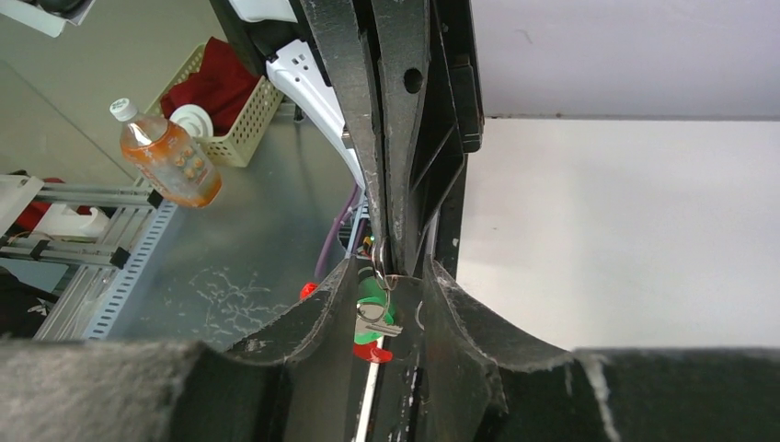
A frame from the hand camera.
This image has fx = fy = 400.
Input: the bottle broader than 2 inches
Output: Yes.
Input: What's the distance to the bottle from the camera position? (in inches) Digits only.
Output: 22.8
